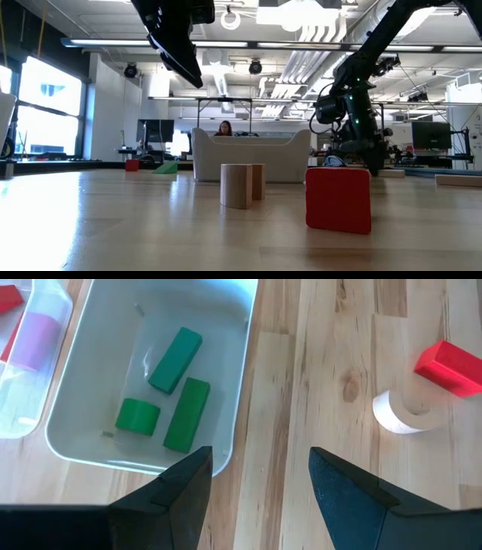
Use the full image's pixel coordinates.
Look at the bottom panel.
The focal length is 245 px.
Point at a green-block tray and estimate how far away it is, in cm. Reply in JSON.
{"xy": [234, 392], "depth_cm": 26.8}
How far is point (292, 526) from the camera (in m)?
0.244
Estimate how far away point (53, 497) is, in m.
0.244
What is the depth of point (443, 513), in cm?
4.7
